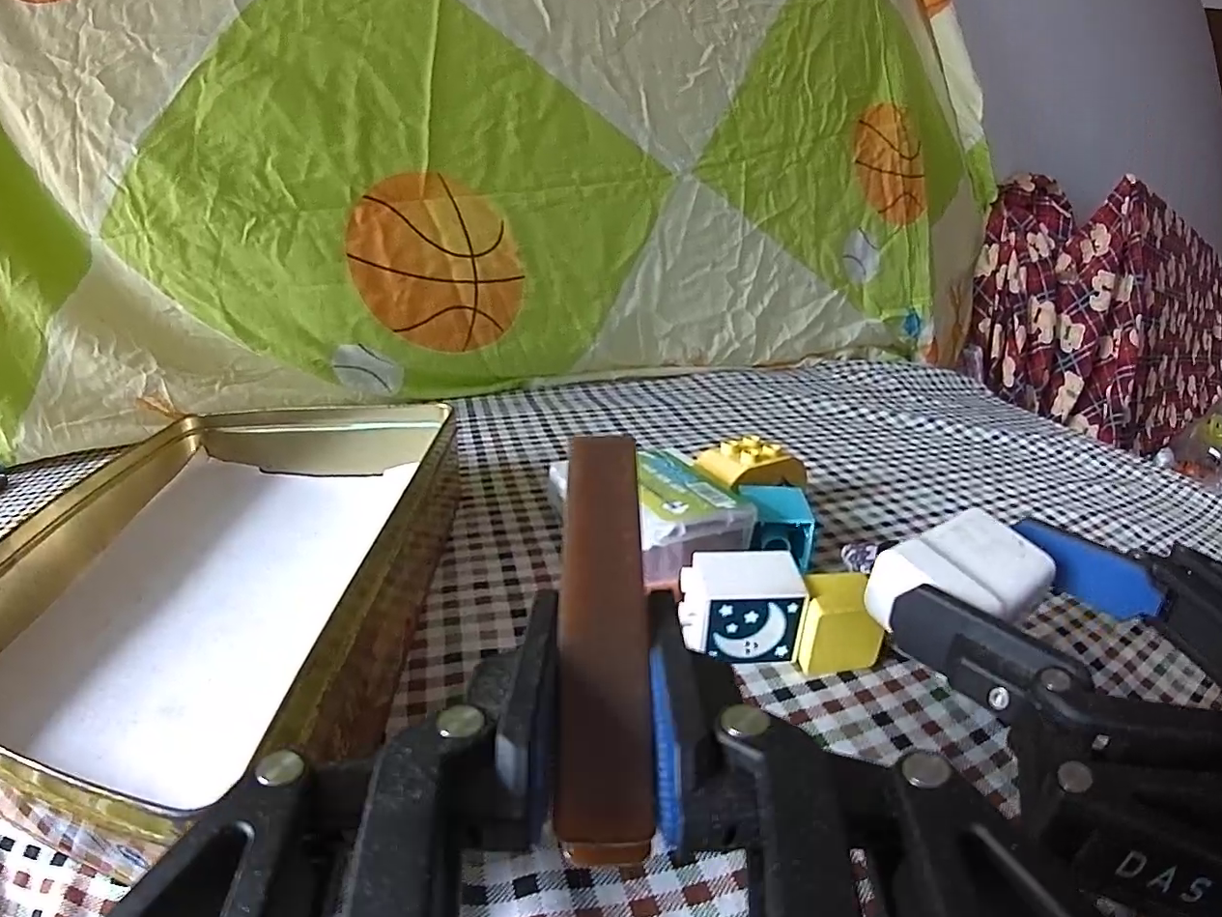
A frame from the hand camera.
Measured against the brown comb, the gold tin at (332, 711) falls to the left in the image.
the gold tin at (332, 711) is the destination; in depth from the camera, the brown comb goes farther
